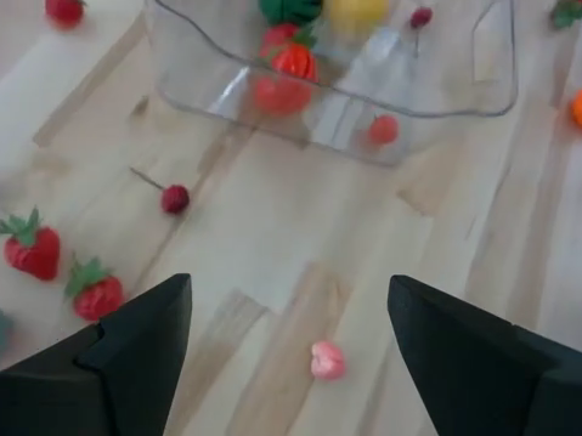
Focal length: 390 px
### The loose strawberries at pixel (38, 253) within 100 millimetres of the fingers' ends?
No.

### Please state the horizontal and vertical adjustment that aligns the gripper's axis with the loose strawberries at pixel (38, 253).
142 millimetres to the left, 43 millimetres down.

